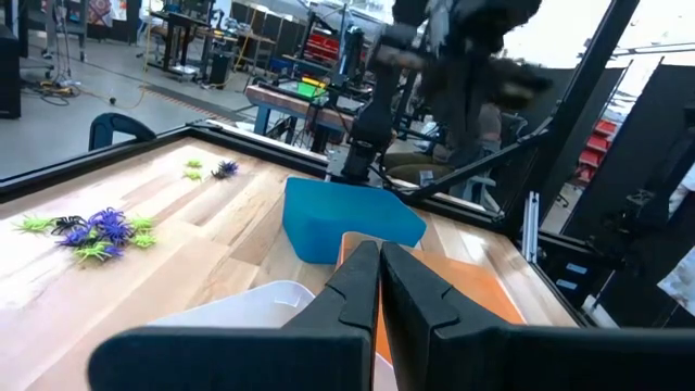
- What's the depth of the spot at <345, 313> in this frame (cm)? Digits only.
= 6.3
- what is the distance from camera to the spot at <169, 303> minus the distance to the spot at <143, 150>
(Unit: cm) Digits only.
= -28.3
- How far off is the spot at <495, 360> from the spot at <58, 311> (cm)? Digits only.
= 34.8
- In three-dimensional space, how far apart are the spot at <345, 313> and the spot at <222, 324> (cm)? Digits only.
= 21.6
